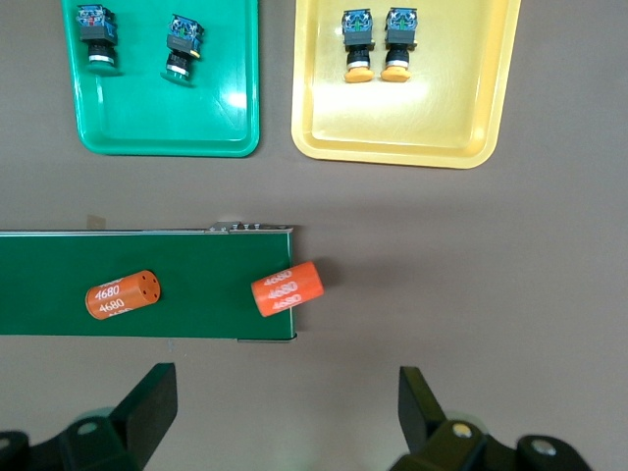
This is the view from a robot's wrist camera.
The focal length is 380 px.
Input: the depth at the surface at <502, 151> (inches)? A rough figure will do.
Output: 20 inches
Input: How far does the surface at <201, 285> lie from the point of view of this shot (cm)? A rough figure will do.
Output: 51 centimetres
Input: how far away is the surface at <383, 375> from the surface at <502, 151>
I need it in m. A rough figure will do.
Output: 0.38 metres
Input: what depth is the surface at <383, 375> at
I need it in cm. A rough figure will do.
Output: 60 centimetres
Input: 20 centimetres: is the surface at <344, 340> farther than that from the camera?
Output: yes
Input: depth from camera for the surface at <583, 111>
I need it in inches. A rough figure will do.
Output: 19 inches
